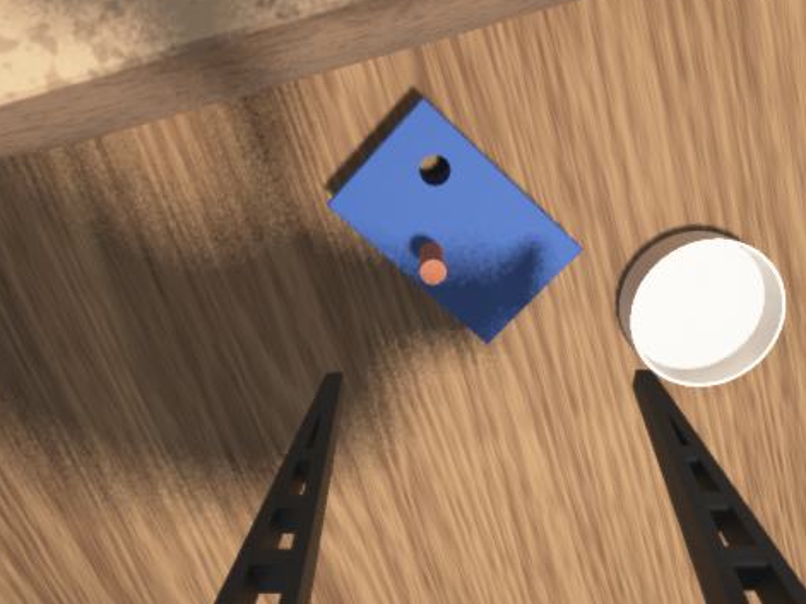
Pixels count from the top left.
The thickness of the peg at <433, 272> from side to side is 0.3 inches.
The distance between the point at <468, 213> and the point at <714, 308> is 4.3 inches.
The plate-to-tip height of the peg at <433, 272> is 0.9 inches.
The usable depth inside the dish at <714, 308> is 0.5 inches.
